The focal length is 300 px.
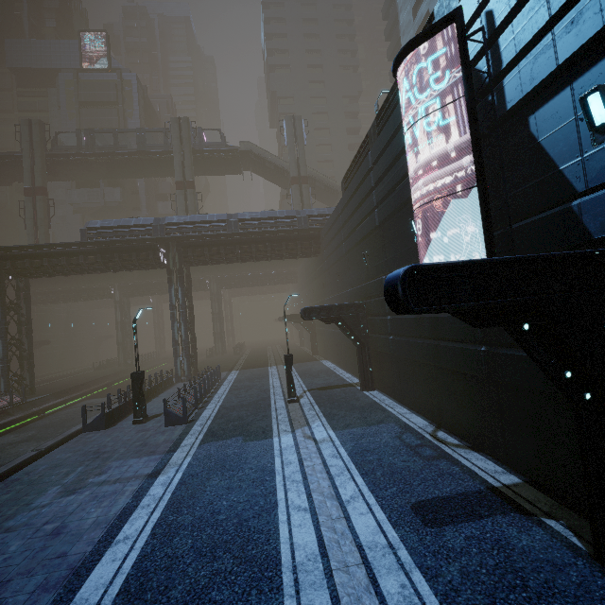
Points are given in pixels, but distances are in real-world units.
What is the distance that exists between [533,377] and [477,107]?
6.46 metres

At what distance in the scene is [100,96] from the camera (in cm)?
4922

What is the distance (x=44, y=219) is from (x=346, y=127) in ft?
158

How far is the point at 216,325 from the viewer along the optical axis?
1885 inches

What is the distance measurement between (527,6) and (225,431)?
1498 cm

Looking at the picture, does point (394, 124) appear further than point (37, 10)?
No

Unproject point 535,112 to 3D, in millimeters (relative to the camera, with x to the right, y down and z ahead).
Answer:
(4727, -3845, 6137)

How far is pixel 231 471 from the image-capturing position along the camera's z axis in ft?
29.7

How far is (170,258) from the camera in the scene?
1016 inches

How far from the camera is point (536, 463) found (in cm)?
689

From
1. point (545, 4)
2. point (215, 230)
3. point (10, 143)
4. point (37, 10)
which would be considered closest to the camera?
point (545, 4)

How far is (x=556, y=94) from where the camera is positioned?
224 inches

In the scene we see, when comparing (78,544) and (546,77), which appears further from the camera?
(78,544)

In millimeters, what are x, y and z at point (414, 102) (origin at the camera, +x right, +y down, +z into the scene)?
(3758, -6707, 10148)

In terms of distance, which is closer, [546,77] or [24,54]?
[546,77]

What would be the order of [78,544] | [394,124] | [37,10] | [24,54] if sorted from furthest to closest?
[37,10]
[24,54]
[394,124]
[78,544]

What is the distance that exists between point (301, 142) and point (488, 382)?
125ft

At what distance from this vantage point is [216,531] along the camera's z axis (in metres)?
6.44

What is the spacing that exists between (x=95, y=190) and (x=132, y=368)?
27156 millimetres

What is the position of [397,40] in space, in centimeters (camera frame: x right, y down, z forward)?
(1204, -3325, 3834)

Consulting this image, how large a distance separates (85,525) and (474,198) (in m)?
12.6

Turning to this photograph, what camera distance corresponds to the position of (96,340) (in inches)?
2327

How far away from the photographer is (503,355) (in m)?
7.29
